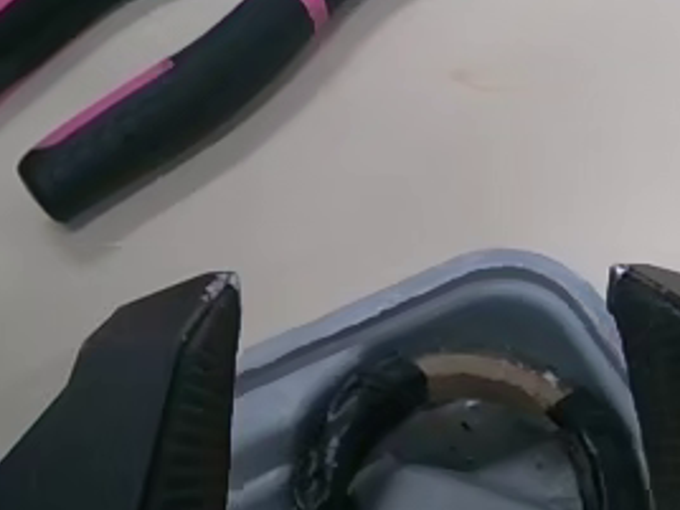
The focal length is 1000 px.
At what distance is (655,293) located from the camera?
0.099m

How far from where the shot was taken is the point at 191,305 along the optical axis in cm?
9.3

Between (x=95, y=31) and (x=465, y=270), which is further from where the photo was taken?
(x=95, y=31)

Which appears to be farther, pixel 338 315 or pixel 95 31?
pixel 95 31

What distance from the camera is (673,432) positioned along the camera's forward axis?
0.096m

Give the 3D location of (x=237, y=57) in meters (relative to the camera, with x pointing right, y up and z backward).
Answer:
(-0.019, 0.037, -0.184)

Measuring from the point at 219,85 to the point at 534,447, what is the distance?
8.7 centimetres

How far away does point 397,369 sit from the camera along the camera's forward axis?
13.9 cm

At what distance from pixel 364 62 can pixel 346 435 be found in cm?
9.2

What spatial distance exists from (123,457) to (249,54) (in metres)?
0.127

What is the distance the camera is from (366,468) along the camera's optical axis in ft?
0.452

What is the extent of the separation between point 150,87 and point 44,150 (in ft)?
0.072

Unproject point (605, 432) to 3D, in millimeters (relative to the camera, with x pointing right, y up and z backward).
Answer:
(35, -23, -132)

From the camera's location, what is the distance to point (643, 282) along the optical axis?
10.4 centimetres

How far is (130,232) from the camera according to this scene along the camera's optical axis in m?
0.186

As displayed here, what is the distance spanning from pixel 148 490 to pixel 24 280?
126 mm

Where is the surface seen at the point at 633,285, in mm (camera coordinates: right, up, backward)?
(32, -3, -108)

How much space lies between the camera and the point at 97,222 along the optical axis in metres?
0.188

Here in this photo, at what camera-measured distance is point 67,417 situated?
2.88 inches

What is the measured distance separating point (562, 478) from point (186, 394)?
7.5 centimetres
